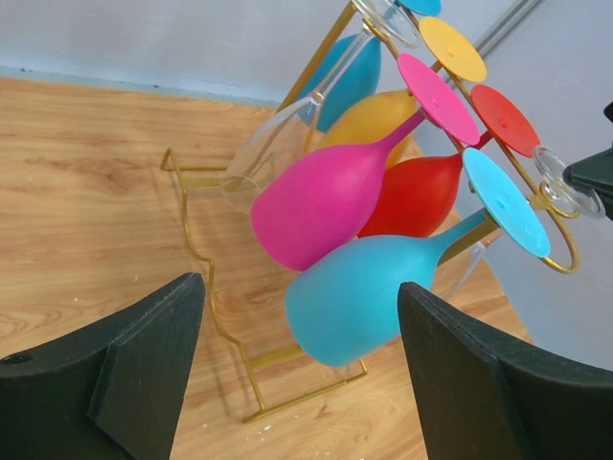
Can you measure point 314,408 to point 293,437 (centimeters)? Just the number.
4.3
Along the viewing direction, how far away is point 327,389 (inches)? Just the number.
19.7
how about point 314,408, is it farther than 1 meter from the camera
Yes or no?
no
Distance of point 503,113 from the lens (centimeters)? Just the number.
33.4
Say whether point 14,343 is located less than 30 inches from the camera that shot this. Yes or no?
yes
